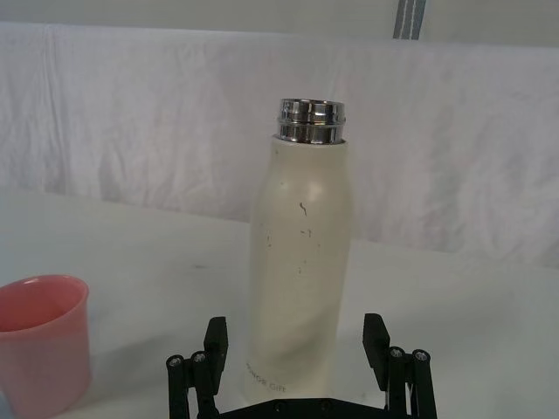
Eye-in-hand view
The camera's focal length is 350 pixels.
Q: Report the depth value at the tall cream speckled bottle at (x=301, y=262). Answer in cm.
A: 20.1 cm.
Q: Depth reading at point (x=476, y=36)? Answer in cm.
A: 69.0 cm.
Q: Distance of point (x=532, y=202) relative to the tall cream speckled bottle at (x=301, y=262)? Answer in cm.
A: 54.0 cm.
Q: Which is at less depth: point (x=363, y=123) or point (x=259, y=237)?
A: Point (x=259, y=237).
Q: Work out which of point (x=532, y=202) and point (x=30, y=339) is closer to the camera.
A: Point (x=30, y=339).
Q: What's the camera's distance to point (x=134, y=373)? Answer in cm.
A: 28.9 cm.
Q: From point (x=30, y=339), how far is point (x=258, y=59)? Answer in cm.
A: 50.2 cm.
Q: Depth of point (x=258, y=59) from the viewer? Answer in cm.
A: 56.7 cm.
